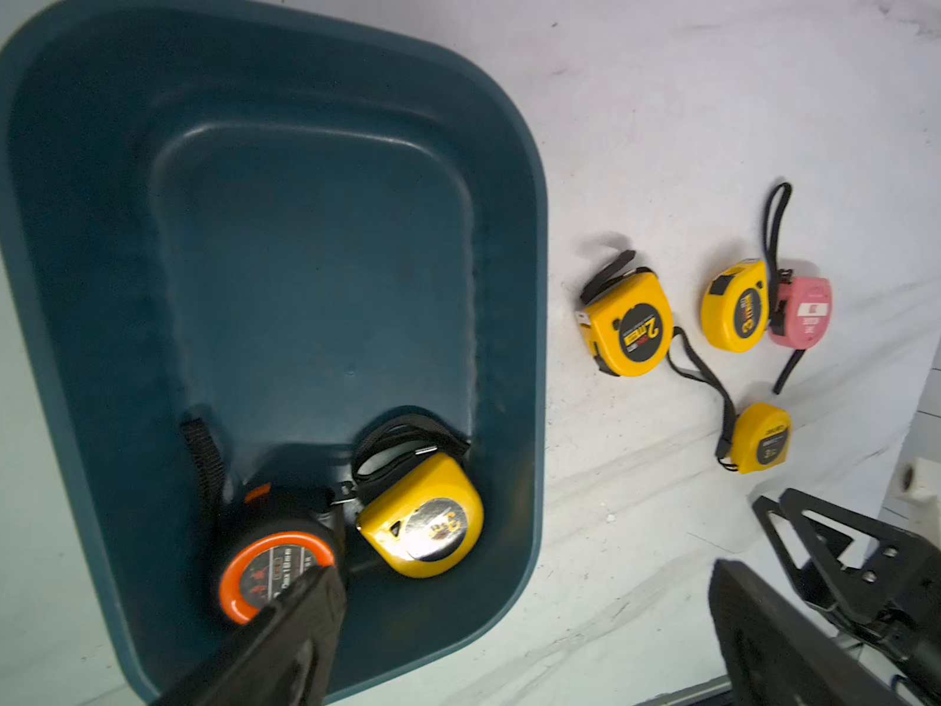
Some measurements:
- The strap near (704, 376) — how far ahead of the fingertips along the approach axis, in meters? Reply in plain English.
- The fingertips would come level with the strap near (704, 376) after a forward move of 0.220 meters.
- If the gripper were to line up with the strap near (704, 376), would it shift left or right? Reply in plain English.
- The strap near (704, 376) lies to the gripper's right.
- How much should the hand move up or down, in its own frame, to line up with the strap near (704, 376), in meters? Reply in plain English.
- The TCP, moving up or down in the tool frame to center on the strap near (704, 376), needs to go 0.074 meters down.
